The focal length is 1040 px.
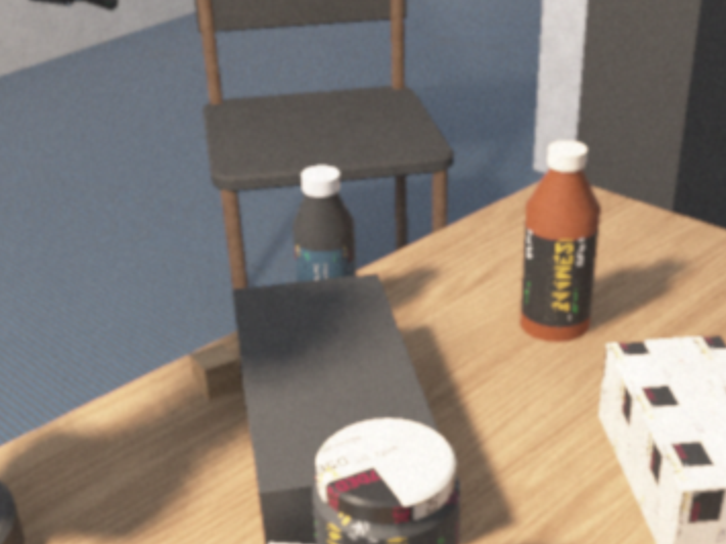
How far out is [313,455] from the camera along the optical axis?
647 mm

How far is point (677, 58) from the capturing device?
1.615 meters

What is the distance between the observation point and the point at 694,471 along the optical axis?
2.063ft

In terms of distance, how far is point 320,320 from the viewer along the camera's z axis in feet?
2.603

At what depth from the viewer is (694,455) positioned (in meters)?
0.643

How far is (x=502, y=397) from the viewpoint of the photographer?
823 millimetres
